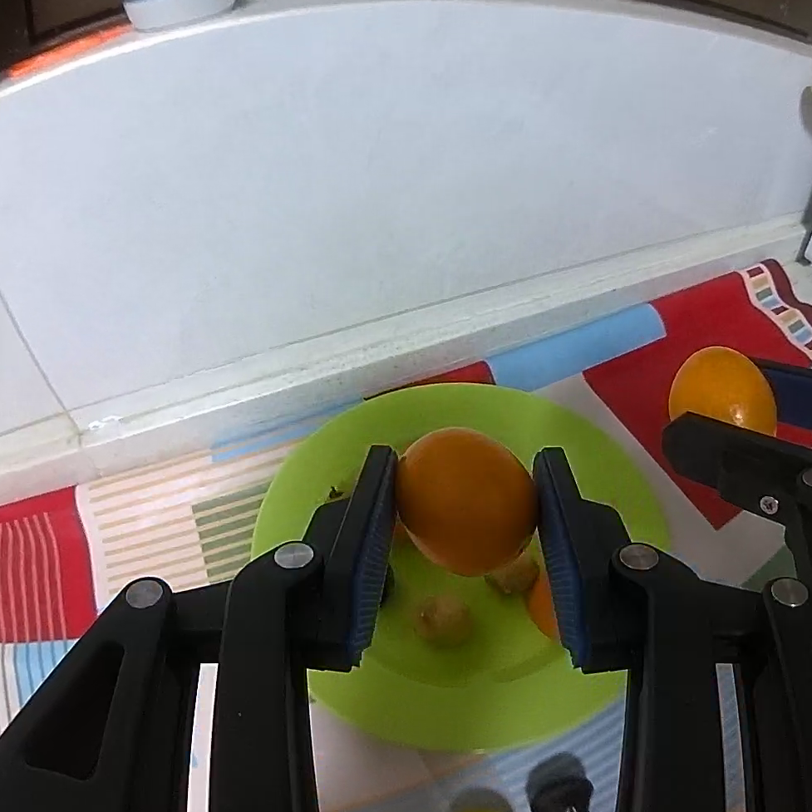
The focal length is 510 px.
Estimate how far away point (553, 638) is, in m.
0.203
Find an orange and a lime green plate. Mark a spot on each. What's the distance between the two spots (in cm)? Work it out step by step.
Orange: at (464, 493), depth ≈ 10.1 cm
Lime green plate: at (505, 688), depth ≈ 19.0 cm
Offset across the image ≈ 13.0 cm
Depth offset = 19.0 - 10.1 = 8.9 cm
Total distance = sqrt(offset across the image^2 + depth offset^2) = sqrt(13.0^2 + 8.9^2) = 15.8 cm
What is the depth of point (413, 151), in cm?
25.2
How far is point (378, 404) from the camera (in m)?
0.308
